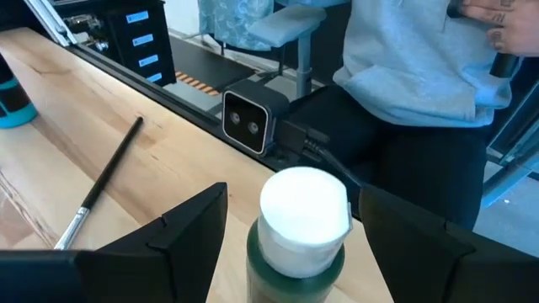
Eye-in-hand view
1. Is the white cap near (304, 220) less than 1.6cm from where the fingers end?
No.
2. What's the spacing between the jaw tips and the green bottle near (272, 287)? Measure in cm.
3.6
